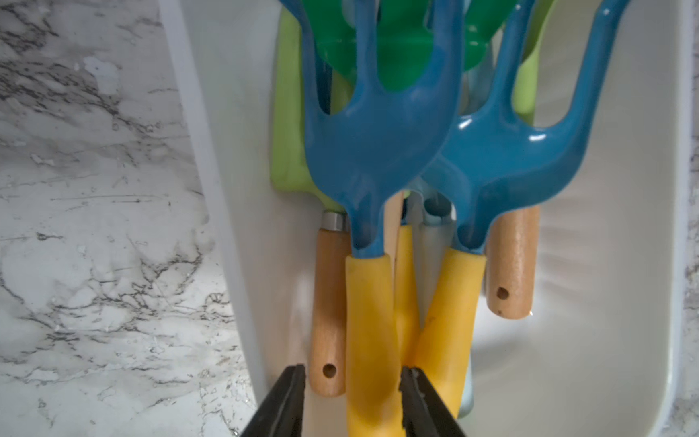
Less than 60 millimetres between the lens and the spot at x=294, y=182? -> no
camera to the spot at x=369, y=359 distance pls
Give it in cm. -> 9.8 centimetres or so.
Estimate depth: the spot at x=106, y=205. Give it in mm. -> Around 137 millimetres.
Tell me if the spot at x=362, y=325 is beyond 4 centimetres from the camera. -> yes
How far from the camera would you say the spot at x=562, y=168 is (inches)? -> It's about 4.0 inches away.
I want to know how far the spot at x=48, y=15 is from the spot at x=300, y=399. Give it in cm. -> It's about 18.9 centimetres.
